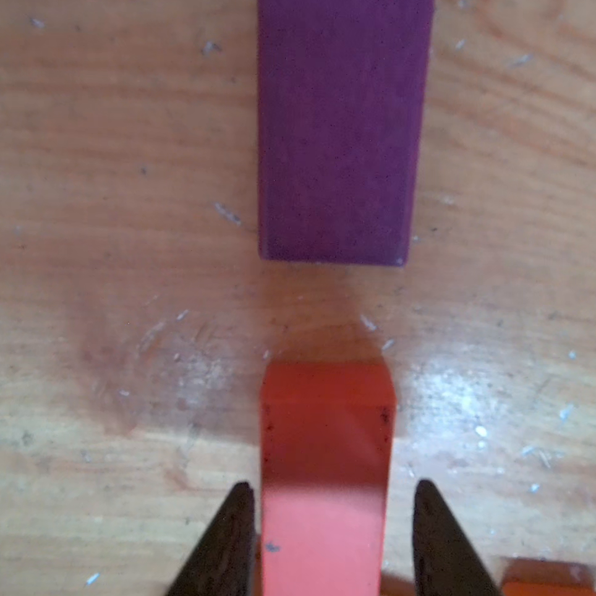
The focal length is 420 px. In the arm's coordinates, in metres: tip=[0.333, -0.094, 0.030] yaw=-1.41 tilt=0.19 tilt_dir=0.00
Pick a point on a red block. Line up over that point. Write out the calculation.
Red block: at (321, 488)
Going straight down, the gripper lands at: (332, 502)
Error right in the image ≈ -0.002 m
Error up in the image ≈ 0.007 m
Image right, in the arm's axes = (cos(yaw), sin(yaw)) = (cos(-1.41), sin(-1.41)) = (0.160, -0.987)
Image up, in the arm's axes = (-sin(yaw), cos(yaw)) = (0.987, 0.160)
Move = error right * image right + error up * image up = -0.002 * (0.160, -0.987) + 0.007 * (0.987, 0.160) = (0.007, 0.003) m
Target = tip + move = (0.333, -0.094) + (0.007, 0.003) = (0.340, -0.091) m
Length of the move = sqrt(0.007^2 + 0.003^2) = 0.008 m
Lined up before the move (within 0.02 m)? 0.008 < 0.02, so yes
